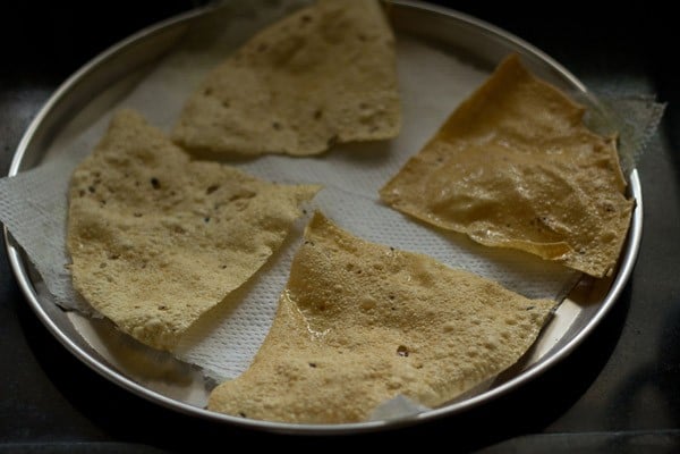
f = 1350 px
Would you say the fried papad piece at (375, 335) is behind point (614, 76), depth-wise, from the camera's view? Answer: no
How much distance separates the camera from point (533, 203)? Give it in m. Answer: 0.57 meters
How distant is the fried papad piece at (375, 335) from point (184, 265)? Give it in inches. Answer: 3 inches
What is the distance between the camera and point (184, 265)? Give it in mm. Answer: 546 millimeters
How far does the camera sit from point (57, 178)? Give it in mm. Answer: 581 millimeters
